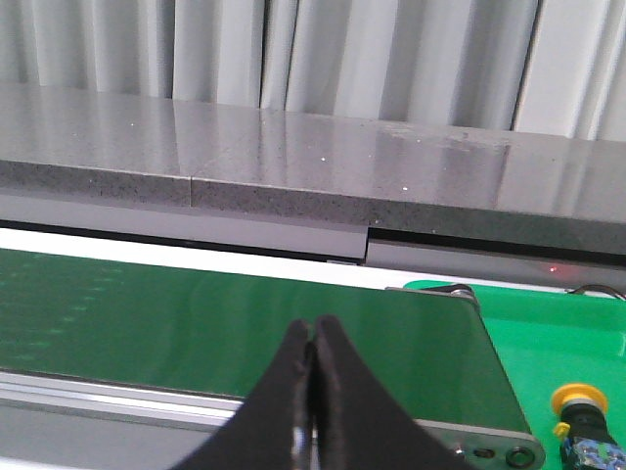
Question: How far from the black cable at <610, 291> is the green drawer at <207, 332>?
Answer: ~483 millimeters

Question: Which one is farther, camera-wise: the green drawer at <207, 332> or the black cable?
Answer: The black cable

